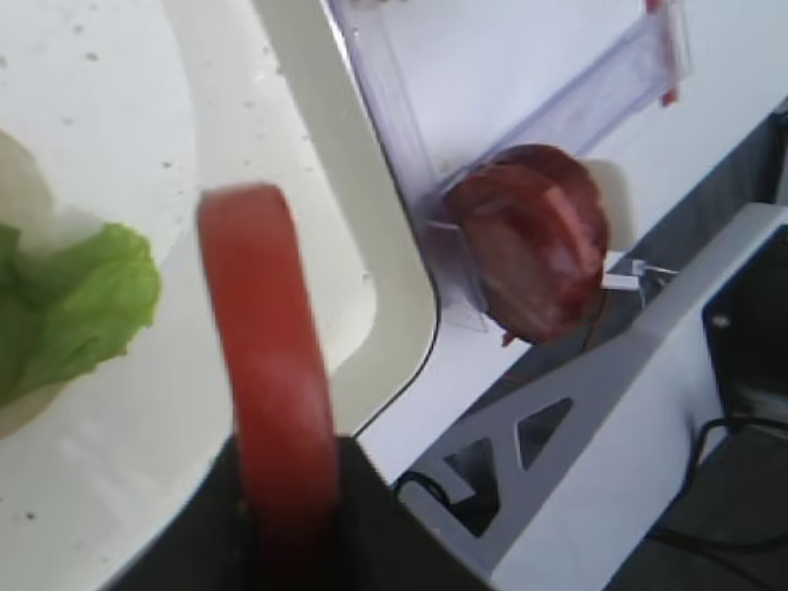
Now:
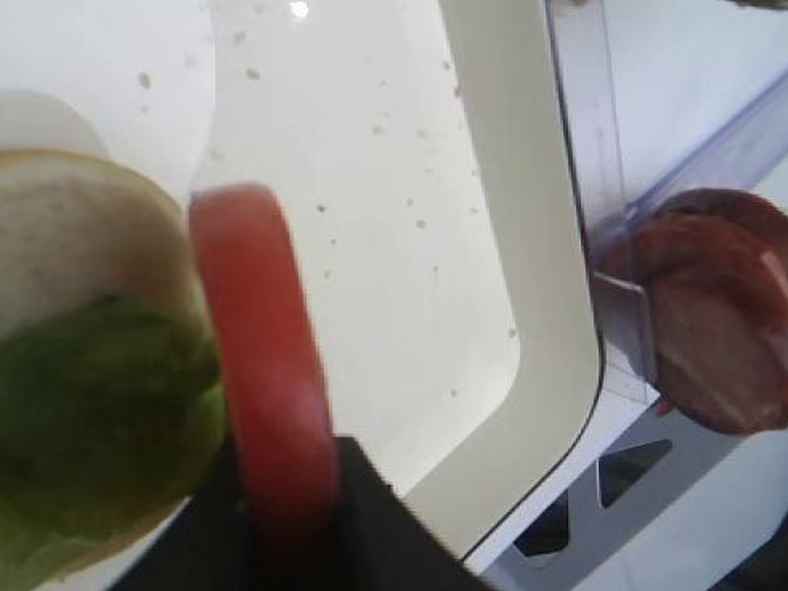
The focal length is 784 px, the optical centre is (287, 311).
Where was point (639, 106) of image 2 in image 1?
[457, 84]
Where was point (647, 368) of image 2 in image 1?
[478, 298]
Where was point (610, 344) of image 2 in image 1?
[444, 280]
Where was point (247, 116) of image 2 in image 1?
[90, 88]
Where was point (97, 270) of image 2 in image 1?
out of view
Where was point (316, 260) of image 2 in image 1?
[168, 208]
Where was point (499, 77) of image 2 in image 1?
[304, 55]
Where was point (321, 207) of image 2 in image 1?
[166, 163]
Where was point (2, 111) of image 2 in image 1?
out of view
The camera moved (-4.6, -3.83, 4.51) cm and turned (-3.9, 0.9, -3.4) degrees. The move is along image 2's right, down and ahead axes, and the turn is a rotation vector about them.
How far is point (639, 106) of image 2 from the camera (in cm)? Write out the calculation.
Match in image 1: (457, 84)
Lens distortion: small
With the camera's turn undone = (457, 84) rotated by (3.9, -0.9, 3.4) degrees = (463, 36)
Parallax in x = 463 - 639 = -176 px
Pixels from centre = 463 - 287 = 176 px
Depth = (focal length * move right - pixels from centre * move ahead) / parallax = (784 * (-4.6) - 176 * 4.51) / (-176) = (-3606.4 - 793.76) / (-176) = -4400.16 / (-176) = 25.0 cm
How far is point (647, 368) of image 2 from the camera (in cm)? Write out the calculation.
Match in image 1: (478, 298)
Lens distortion: small
With the camera's turn undone = (478, 298) rotated by (3.9, -0.9, 3.4) degrees = (468, 256)
Parallax in x = 468 - 647 = -179 px
Pixels from centre = 468 - 287 = 181 px
Depth = (focal length * move right - pixels from centre * move ahead) / parallax = (784 * (-4.6) - 181 * 4.51) / (-179) = (-3606.4 - 816.31) / (-179) = -4422.71 / (-179) = 24.7 cm
